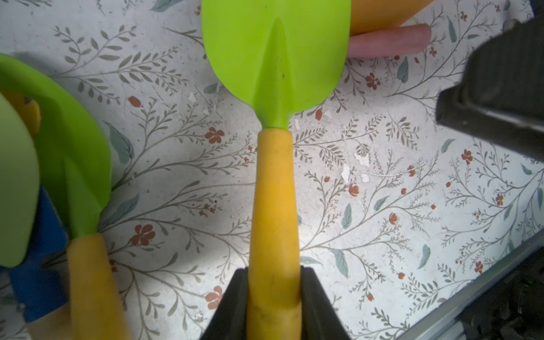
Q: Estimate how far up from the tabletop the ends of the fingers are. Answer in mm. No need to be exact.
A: 67
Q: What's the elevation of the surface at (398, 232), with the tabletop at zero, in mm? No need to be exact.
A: 0
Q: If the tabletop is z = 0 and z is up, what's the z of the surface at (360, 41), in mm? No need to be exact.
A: 16
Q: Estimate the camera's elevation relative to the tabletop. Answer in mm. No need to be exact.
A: 162
